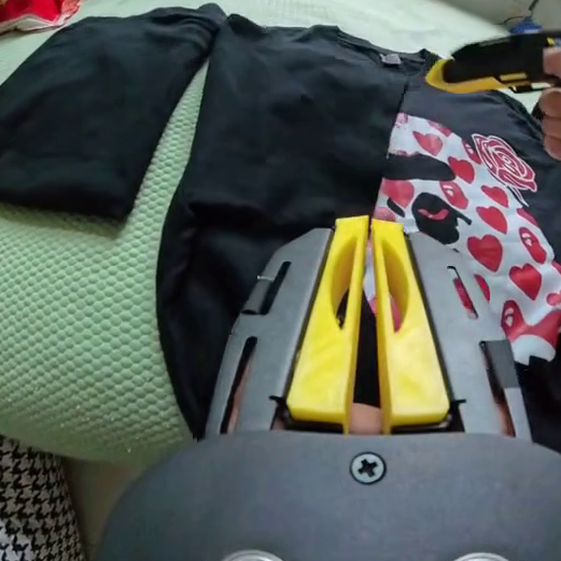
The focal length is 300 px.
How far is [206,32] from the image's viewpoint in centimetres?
26.2

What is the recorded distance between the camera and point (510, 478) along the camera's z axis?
0.127 feet

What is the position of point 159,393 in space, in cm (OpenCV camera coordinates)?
(-7.8, 7.0, 18.1)

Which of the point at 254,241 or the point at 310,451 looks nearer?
the point at 310,451

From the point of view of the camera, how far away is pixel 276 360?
3.01 inches

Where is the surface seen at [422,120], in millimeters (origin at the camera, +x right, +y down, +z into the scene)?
(160, -191, 294)

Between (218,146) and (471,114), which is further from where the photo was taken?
(471,114)

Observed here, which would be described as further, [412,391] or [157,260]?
[157,260]

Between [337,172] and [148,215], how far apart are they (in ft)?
0.496

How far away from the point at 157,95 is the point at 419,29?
2.044 feet

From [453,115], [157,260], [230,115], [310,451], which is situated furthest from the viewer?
[453,115]

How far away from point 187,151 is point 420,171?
8.55 inches

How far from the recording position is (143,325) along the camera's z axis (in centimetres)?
18.8

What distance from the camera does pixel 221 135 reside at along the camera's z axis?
232 millimetres

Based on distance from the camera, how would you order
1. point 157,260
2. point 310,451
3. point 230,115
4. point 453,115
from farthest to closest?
point 453,115 > point 230,115 > point 157,260 > point 310,451

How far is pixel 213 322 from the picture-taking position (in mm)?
189

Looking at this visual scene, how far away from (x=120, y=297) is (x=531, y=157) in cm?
49.6

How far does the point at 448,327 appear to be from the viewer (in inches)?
2.84

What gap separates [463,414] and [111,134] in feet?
0.921

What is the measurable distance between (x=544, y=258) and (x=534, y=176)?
0.515ft

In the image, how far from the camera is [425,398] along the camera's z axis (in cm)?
6.2

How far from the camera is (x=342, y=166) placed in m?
0.234

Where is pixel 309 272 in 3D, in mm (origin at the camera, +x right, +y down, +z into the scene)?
(9, -2, 96)
